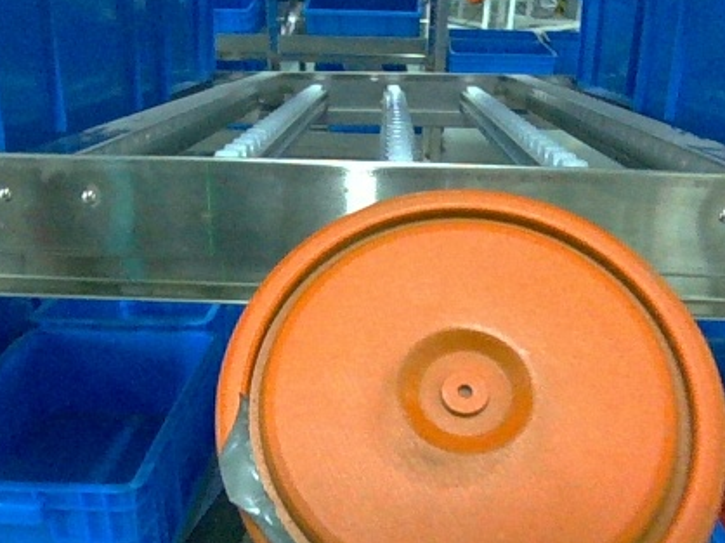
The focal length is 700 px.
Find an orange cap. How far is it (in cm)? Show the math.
Location: (483, 392)
Opposite edges: (239, 326), (721, 498)
Apparent size = √((721 - 239)² + (498 - 326)²) = 512 px
Actual size ≈ 5.0 cm
Distance from the camera = focal length × actual size / apparent size = 700 × 5.0 / 512 = 6.8 cm
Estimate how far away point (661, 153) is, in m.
0.57
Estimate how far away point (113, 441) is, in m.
1.13
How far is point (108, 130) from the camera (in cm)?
56.0
